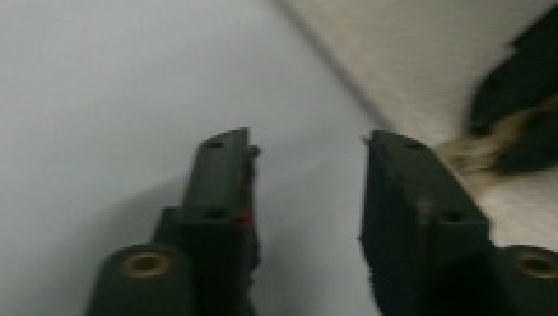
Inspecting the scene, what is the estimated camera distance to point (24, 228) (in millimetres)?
118

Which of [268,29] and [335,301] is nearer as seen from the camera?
[335,301]

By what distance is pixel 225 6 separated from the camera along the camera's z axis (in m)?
0.160

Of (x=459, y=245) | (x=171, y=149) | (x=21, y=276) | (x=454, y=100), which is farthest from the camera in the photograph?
(x=454, y=100)

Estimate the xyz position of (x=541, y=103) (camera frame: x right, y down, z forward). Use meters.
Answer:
(0.061, -0.013, 0.131)

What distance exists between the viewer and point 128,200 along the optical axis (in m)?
0.126

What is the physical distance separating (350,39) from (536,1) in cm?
6.8

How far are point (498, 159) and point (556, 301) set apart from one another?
78mm

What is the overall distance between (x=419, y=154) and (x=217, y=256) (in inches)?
1.52

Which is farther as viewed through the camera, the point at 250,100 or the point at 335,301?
the point at 250,100

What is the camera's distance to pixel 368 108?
5.97 inches

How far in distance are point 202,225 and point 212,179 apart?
0.041ft

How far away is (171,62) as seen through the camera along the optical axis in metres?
0.147

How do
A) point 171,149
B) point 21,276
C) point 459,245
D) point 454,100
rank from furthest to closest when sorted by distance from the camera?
1. point 454,100
2. point 171,149
3. point 21,276
4. point 459,245

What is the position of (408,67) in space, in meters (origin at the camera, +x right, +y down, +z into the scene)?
(0.037, -0.026, 0.159)

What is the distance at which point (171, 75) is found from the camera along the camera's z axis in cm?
14.5

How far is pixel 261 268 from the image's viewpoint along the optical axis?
124mm

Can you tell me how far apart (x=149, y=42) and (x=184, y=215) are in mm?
85

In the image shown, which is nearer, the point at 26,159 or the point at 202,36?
the point at 26,159

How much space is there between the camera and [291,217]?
0.431 feet

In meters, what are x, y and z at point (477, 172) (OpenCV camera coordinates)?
(0.049, 0.003, 0.139)

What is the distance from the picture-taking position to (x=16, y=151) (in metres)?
0.126

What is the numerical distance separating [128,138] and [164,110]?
0.039 feet
